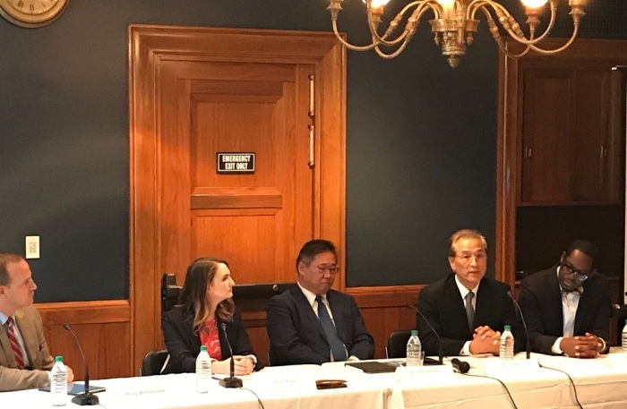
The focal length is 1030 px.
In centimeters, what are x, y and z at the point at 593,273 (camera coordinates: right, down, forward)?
(136, 33, 500)

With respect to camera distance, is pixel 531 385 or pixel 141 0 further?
pixel 141 0

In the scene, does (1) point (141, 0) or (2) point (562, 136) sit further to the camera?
(2) point (562, 136)

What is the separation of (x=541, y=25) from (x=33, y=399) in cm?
362

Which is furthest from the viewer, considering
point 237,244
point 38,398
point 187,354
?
point 237,244

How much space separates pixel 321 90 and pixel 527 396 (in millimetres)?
2069

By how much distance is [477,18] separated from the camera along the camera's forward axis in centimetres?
572

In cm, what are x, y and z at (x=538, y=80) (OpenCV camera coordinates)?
(129, -71, 593)

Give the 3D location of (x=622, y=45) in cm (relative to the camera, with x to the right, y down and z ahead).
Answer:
(180, -93, 602)

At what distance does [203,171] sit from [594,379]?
2.20 m

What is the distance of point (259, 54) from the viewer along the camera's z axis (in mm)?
5273

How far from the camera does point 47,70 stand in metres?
4.90

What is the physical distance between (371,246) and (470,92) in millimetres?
1021

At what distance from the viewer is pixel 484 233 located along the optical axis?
228 inches

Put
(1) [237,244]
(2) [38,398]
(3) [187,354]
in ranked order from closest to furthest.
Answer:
(2) [38,398] < (3) [187,354] < (1) [237,244]

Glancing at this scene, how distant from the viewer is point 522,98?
5.86 m

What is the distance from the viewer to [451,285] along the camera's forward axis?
16.0 ft

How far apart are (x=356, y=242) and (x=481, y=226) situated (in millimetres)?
755

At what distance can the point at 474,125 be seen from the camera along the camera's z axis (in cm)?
573

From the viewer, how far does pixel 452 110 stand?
5.68m

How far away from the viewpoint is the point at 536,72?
591 cm

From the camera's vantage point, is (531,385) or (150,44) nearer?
(531,385)

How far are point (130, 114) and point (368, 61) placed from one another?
1.31m
